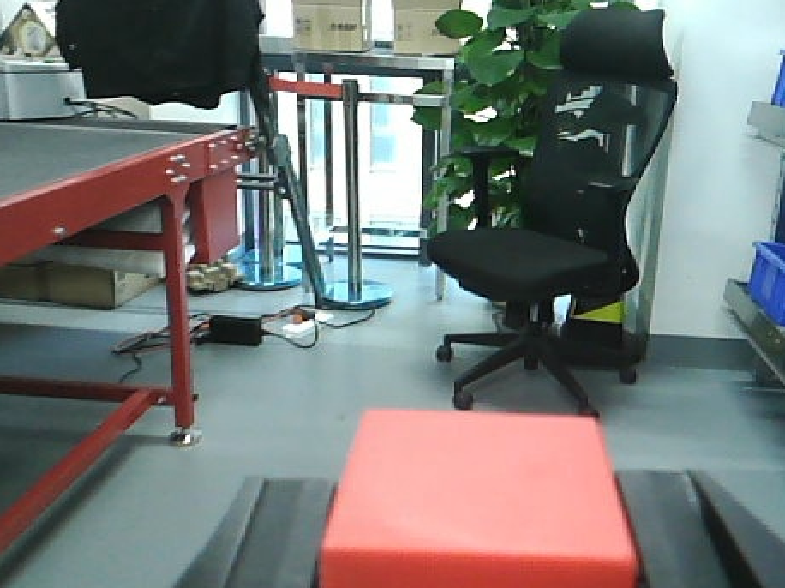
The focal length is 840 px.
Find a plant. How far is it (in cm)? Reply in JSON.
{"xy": [508, 57], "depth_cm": 287.6}
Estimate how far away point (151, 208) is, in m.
2.070
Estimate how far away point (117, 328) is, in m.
3.022
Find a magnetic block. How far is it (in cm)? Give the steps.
Location: (477, 554)
Endpoints: (321, 574), (636, 574)
Span in the image = 636 - 321 = 315 px
Real span ~ 3.1 cm
Distance from the camera = focal length * real span / span in the image = 840 * 3.1 / 315 = 8.3 cm
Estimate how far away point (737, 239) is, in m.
2.683
